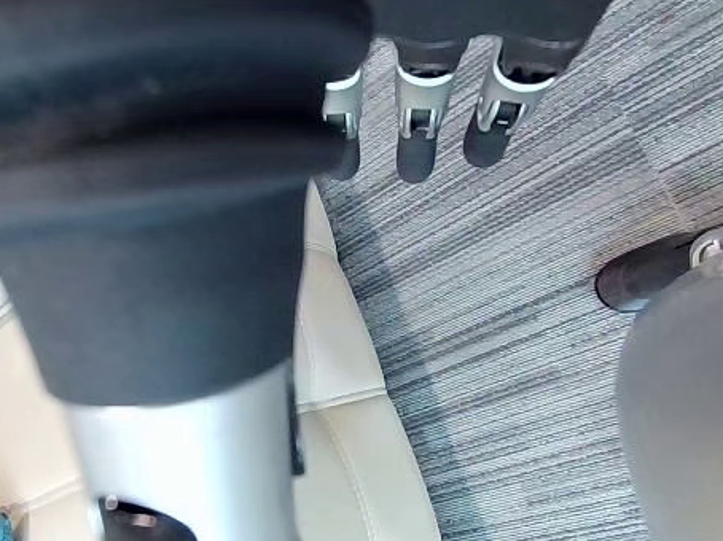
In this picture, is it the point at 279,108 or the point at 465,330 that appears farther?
the point at 465,330

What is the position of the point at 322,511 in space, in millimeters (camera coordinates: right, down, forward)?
(-30, 183, 358)

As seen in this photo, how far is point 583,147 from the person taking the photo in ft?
1.841

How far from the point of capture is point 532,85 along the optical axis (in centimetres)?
12.2

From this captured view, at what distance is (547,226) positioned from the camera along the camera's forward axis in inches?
22.53

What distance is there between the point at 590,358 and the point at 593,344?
0.017 m

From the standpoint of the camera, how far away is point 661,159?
1.713 ft

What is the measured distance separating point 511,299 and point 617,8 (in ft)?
1.139

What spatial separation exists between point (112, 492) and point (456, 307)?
587mm

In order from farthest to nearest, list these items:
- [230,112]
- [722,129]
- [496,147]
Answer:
[722,129] → [496,147] → [230,112]

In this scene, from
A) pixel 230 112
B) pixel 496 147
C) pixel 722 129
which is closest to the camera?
pixel 230 112

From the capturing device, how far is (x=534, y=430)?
56.8cm

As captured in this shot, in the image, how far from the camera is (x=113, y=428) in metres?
0.045

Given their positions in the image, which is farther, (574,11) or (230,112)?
(574,11)

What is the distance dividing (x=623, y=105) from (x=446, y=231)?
0.236m

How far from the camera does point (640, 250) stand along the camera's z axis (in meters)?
0.517

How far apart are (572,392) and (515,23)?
558 millimetres

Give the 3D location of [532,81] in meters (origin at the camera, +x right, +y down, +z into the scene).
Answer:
(0.042, -0.046, 0.120)

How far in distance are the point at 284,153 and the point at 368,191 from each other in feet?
2.149

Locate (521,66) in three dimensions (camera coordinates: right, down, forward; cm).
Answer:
(3.5, -4.5, 10.9)

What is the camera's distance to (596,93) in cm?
56.0

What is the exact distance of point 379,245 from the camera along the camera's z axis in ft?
2.214
